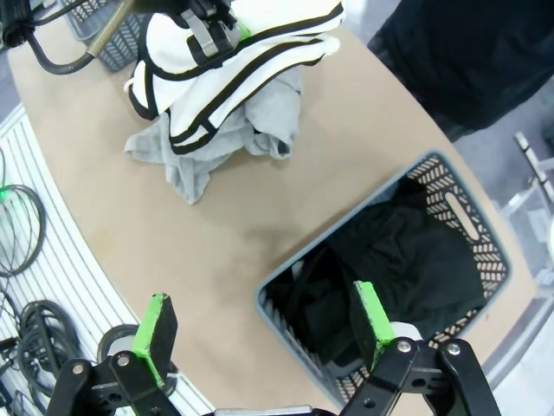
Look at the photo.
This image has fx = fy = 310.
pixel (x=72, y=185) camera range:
45.9 cm.
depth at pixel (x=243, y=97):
28.7 cm.
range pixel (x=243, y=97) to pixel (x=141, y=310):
35.2 cm.
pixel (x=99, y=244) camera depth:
45.1 cm.
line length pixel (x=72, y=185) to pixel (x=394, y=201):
51.4 cm.
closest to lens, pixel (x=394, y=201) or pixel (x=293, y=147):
Pixel (x=394, y=201).
